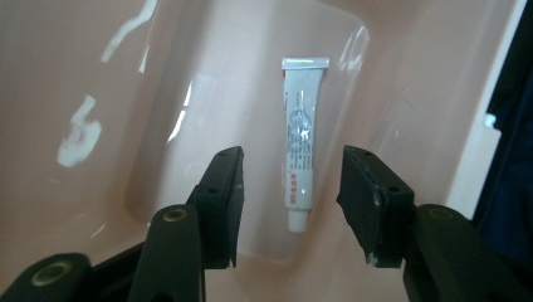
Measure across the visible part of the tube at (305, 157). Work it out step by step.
True size ≈ 13.3 cm
Edge pixels: (305, 58), (305, 230)
Size in the image = 230 − 58 = 172 px
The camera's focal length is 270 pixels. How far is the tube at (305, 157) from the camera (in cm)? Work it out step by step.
Depth = focal length × true size / size in the image = 270 × 13.3 / 172 = 20.9 cm
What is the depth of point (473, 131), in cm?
9.3
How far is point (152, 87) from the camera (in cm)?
20.1
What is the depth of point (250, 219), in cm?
21.7
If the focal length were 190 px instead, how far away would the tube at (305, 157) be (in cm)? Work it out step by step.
Depth = focal length × true size / size in the image = 190 × 13.3 / 172 = 14.7 cm
